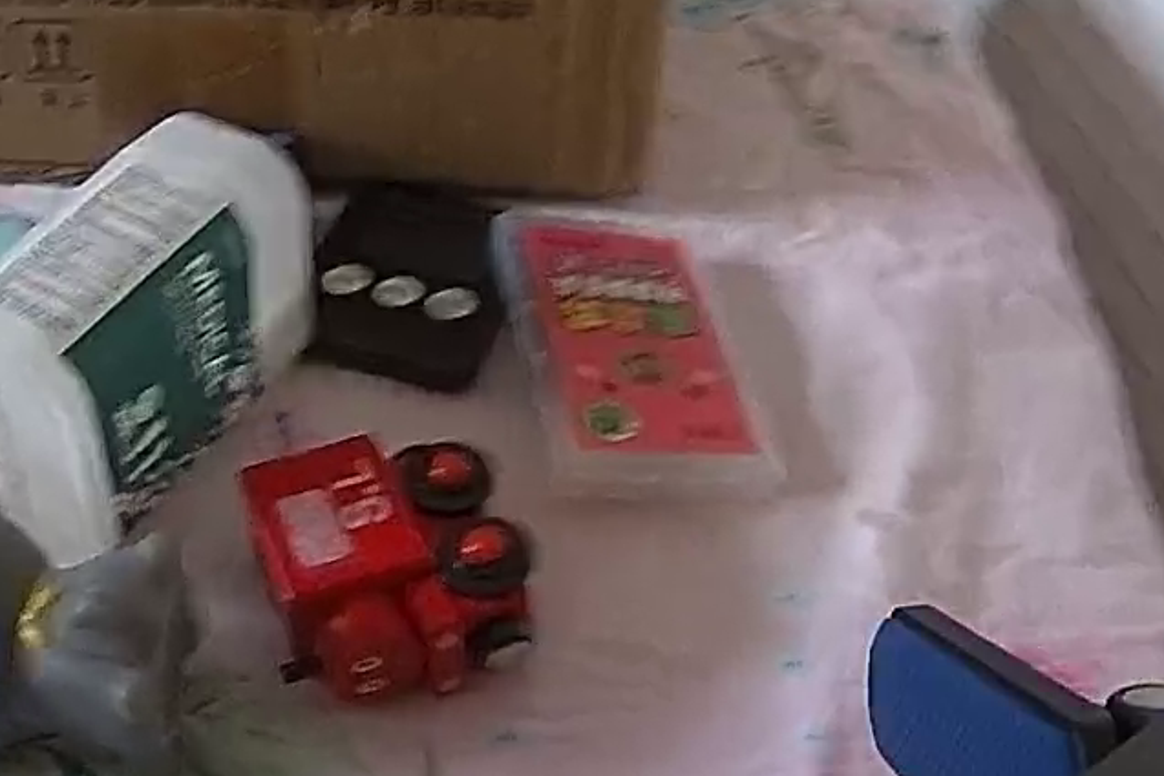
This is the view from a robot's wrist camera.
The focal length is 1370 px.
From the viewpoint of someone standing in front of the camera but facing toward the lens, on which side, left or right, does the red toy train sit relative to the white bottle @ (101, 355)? left
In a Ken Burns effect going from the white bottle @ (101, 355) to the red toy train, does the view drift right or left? right
